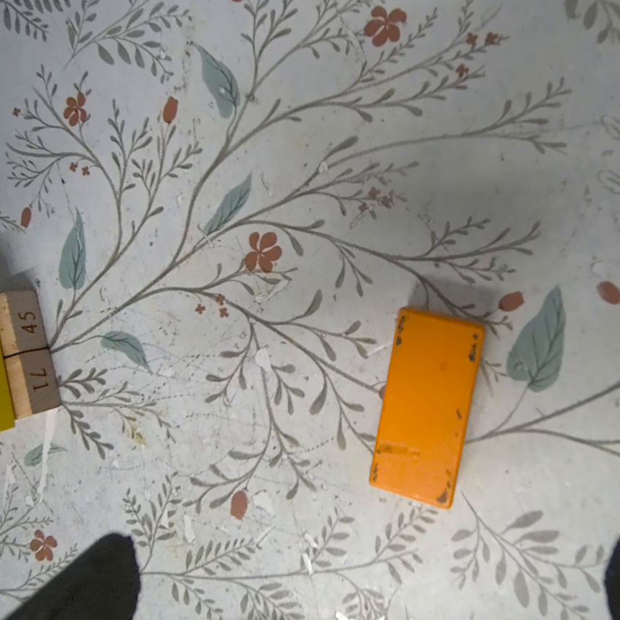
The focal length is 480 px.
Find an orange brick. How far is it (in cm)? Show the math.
Location: (427, 406)
Opposite edges: (408, 498), (443, 316)
Apparent span = sqrt((443 - 408)^2 + (498 - 316)^2) = 185 px
Real span: about 5.8 cm
Depth = focal length * real span / apparent span = 480 * 5.8 / 185 = 15.0 cm
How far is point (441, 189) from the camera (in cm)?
17.1
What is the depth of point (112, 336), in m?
0.21
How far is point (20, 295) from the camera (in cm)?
20.9
